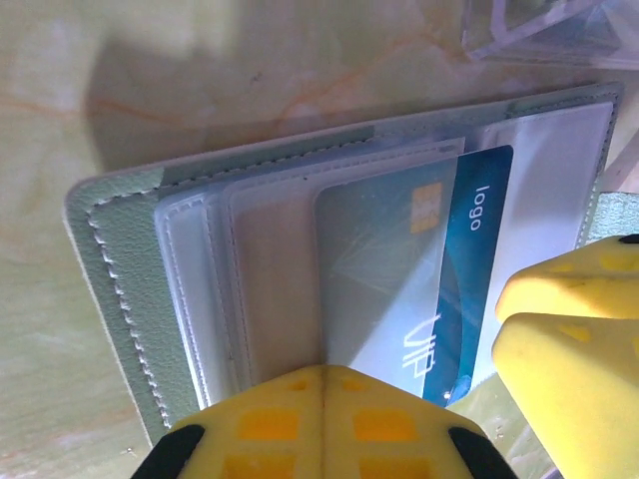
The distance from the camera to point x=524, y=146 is 4 in.
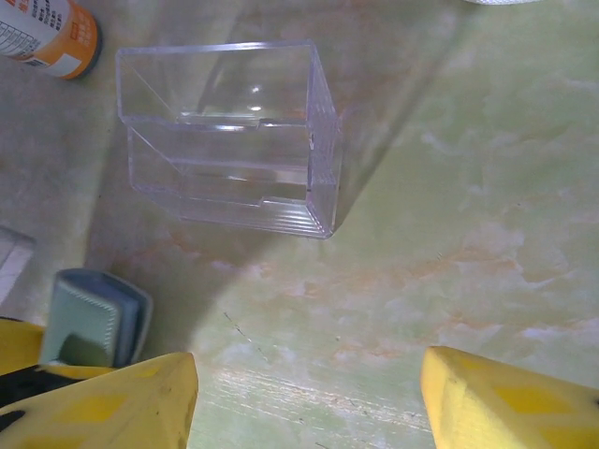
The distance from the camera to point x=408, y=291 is 8 in.
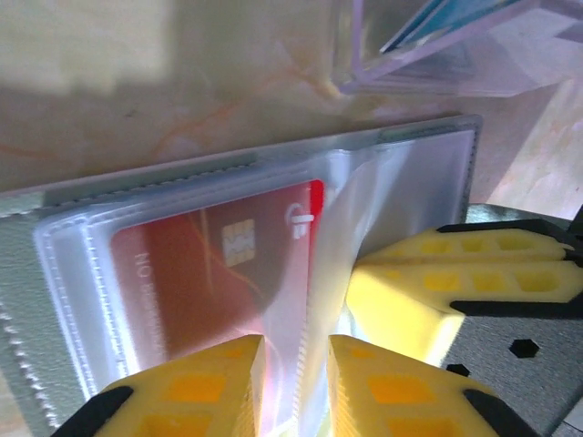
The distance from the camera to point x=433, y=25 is 3 in.
